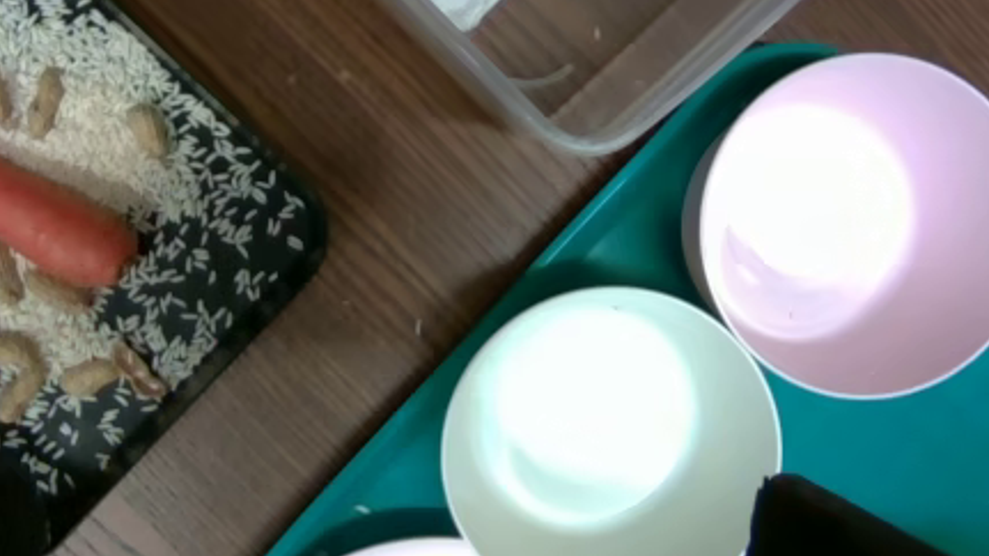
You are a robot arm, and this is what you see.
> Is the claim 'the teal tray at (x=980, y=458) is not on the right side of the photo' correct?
No.
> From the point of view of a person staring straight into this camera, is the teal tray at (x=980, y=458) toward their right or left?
Left.
